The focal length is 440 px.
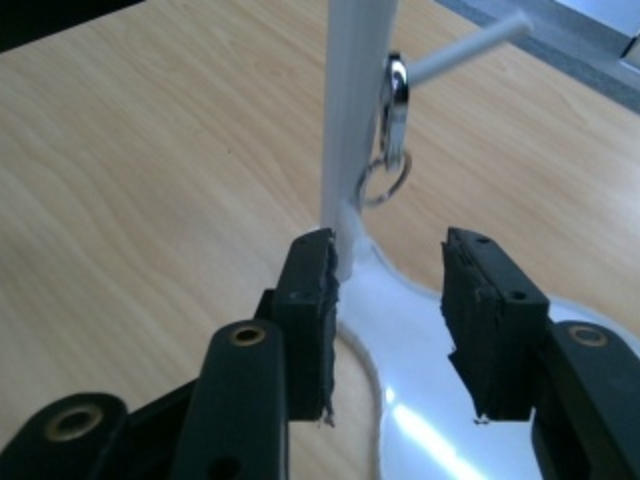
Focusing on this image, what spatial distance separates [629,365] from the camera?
0.059 meters

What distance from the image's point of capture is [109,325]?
248 mm

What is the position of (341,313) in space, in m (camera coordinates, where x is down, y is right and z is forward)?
(0.040, 0.012, 0.238)

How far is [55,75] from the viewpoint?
36.2cm

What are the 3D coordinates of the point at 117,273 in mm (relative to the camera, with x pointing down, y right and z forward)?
(19, -119, 265)

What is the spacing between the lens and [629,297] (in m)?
0.257

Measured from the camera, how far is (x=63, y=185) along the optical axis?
0.301 m

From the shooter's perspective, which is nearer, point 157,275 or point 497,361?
point 497,361

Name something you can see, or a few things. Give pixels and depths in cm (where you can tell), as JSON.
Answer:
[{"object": "small key ring", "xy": [387, 179]}, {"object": "tall post", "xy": [355, 121], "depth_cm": 15.1}]

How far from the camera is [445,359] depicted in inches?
8.84

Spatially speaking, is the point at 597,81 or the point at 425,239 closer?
the point at 425,239

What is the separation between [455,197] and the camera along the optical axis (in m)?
0.299

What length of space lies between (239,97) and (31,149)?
150 mm

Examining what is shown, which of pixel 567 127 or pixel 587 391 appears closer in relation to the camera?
pixel 587 391

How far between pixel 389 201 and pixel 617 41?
5.399 ft

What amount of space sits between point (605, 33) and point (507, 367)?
1856mm

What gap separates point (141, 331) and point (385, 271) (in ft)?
0.458

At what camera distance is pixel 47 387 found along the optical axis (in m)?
0.230
